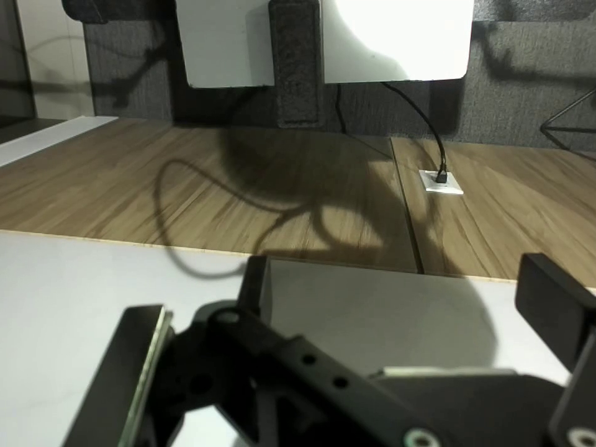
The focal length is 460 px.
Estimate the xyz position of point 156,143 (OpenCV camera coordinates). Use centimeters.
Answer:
(-39.7, -22.4, 129.5)

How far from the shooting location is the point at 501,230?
33.75 inches

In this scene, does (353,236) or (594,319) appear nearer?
(594,319)

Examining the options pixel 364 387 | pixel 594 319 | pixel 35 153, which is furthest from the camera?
pixel 35 153

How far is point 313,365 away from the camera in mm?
90

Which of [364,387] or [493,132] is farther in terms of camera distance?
[493,132]

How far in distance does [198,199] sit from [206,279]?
305mm

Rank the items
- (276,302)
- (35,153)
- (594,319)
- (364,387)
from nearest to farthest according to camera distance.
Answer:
(364,387) < (594,319) < (276,302) < (35,153)

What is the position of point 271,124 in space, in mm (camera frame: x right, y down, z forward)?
(-86, -328, 1511)

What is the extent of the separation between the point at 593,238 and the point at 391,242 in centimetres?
39.6

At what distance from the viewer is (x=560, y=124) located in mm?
1414

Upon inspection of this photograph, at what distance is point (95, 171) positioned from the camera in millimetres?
1069

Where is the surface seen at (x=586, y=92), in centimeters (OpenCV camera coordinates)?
(88.8, -40.3, 137.1)

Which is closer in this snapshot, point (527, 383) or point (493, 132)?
point (527, 383)

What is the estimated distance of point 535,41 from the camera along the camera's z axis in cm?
132.2

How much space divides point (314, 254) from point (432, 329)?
0.23m

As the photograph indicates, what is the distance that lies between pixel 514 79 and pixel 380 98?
0.41m

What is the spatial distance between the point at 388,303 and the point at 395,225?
10.05 inches

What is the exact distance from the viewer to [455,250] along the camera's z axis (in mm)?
776

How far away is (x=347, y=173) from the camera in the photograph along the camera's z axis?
1.12 m

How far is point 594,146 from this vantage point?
143.3 cm

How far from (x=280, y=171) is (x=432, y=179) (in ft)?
1.23

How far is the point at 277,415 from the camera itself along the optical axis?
10.0 cm
